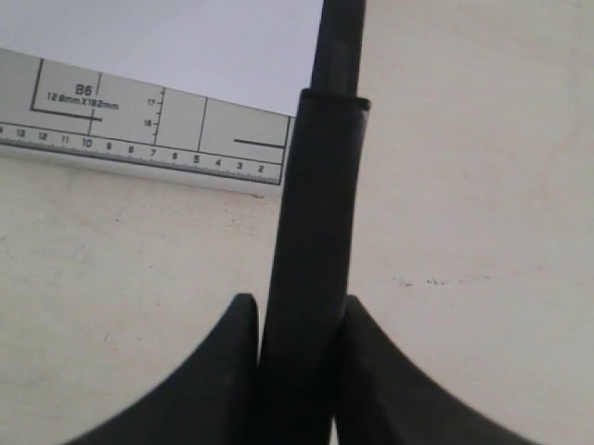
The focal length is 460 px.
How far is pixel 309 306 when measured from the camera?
9.0 centimetres

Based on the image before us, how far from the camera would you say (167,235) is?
248mm

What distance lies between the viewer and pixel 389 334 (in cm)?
24.7

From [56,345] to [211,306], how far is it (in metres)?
0.082

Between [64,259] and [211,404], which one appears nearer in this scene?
[211,404]

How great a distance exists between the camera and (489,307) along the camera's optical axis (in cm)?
25.1

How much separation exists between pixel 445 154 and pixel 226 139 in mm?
124

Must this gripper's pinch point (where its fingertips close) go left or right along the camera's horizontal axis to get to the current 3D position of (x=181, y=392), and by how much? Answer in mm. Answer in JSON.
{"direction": "left", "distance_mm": 17}

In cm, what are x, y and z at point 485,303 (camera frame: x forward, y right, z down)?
(25.1, 10.4, 5.5)

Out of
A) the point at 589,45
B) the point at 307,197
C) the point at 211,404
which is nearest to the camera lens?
the point at 211,404

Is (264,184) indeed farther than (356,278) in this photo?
No

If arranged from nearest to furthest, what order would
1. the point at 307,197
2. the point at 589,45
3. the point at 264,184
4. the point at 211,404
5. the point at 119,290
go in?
the point at 211,404
the point at 307,197
the point at 264,184
the point at 119,290
the point at 589,45

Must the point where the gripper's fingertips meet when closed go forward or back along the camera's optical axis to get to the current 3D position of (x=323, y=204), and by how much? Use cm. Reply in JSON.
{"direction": "back", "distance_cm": 3.1}

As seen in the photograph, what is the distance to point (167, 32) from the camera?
220mm

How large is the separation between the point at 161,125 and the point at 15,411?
16.5 cm

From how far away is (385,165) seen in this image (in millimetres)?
256

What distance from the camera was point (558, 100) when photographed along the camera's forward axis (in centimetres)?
26.4

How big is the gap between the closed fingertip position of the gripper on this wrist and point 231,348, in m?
0.037

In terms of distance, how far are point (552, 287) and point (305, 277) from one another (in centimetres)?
21.7

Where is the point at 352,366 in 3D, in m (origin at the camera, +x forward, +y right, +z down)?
(0.082, 0.010, 0.029)

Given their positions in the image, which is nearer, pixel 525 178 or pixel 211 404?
pixel 211 404

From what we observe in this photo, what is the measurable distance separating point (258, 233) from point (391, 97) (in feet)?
0.352

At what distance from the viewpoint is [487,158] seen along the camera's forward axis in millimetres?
259

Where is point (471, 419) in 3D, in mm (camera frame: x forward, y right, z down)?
(64, 25, 30)

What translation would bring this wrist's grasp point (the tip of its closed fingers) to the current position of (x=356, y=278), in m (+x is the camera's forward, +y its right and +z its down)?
(0.129, 0.034, 0.009)

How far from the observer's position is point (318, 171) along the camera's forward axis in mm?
89

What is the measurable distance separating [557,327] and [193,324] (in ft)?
0.645
